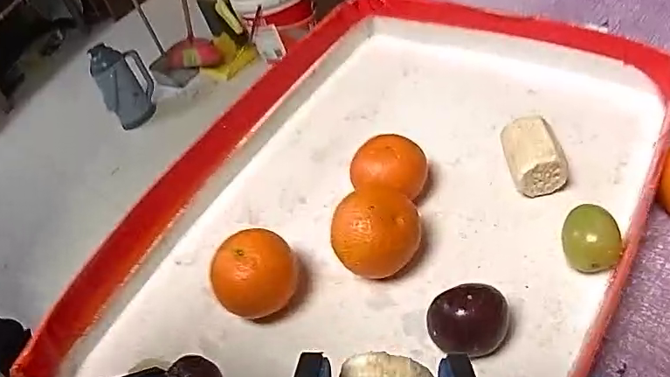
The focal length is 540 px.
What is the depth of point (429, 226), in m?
0.233
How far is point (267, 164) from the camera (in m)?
0.284
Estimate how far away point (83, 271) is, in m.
0.223
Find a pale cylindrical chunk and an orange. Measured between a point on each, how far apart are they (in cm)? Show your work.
Pale cylindrical chunk: at (533, 156), depth ≈ 21.6 cm
Orange: at (252, 266), depth ≈ 20.3 cm
Offset in the image plane ≈ 12.1 cm
Depth offset = 21.6 - 20.3 = 1.3 cm
Total distance = √(offset in the image plane² + depth offset²) = √(12.1² + 1.3²) = 12.2 cm
